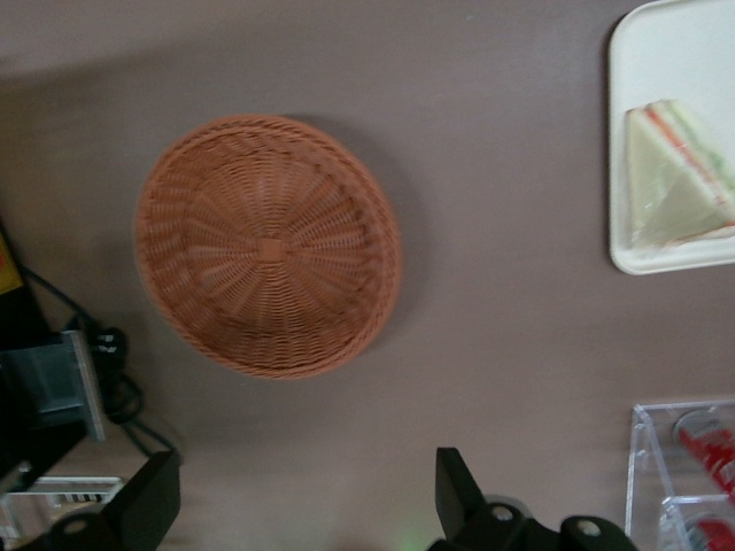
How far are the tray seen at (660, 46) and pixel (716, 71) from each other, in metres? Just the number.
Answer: 0.059
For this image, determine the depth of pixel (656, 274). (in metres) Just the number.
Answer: 0.496
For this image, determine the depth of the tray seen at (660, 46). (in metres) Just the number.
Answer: 0.423
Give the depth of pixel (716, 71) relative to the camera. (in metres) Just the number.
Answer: 0.426
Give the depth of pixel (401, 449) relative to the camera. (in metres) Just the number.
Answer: 0.606
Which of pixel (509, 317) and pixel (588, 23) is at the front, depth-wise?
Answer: pixel (588, 23)
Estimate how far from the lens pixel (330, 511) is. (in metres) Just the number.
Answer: 0.656
